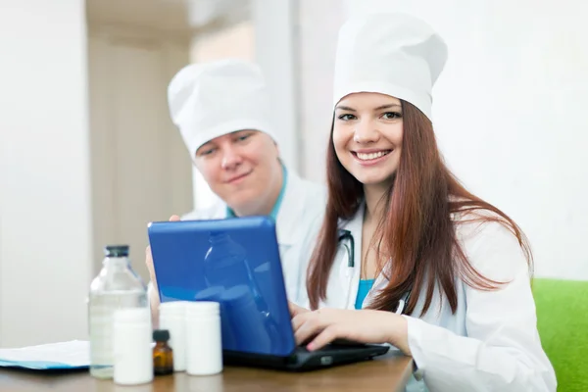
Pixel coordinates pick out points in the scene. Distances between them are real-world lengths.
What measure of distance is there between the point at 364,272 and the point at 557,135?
867 mm

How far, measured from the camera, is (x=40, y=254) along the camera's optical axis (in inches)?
103

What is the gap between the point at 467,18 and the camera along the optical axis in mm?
2416

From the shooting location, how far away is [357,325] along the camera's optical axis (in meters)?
1.13

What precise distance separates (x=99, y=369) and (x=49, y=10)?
1994mm

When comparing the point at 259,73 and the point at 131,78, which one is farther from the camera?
the point at 131,78

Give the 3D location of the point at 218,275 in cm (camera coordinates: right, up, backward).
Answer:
(-12, -13, -107)

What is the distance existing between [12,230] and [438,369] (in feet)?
6.31

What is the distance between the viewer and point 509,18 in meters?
2.27

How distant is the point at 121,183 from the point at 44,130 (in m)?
0.94

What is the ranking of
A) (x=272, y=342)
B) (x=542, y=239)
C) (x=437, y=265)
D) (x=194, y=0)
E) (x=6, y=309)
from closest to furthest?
1. (x=272, y=342)
2. (x=437, y=265)
3. (x=542, y=239)
4. (x=6, y=309)
5. (x=194, y=0)

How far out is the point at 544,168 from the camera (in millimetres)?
2129

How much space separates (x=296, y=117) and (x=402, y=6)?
0.73 metres

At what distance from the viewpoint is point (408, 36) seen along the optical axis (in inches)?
62.6

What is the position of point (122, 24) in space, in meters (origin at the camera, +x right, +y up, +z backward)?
(-0.90, 0.89, -3.55)

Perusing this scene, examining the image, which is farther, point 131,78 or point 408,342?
point 131,78

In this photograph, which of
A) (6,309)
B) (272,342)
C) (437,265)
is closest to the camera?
(272,342)

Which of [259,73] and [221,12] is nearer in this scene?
[259,73]

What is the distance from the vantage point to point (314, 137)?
3.09 meters

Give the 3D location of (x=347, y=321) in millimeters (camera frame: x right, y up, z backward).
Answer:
(89, -209, -1133)

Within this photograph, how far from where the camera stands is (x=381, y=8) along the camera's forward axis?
2.72 m

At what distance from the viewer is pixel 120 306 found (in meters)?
1.08

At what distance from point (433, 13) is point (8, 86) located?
5.33 ft
